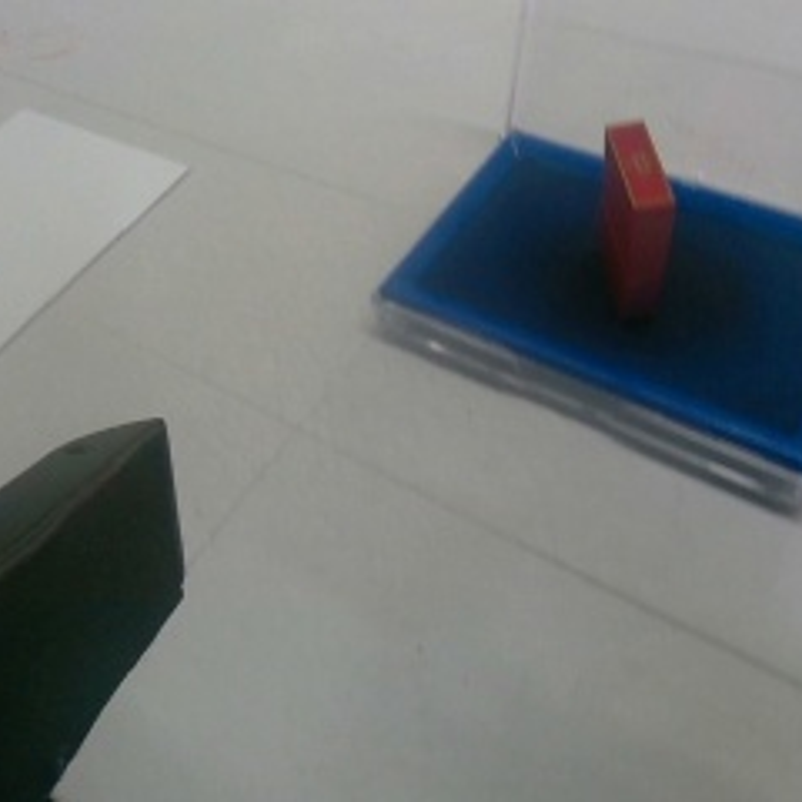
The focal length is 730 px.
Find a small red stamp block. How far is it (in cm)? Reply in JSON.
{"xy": [639, 205], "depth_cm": 17.7}
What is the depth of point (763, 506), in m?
0.190
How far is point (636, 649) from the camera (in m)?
0.174
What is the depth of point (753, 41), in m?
0.280
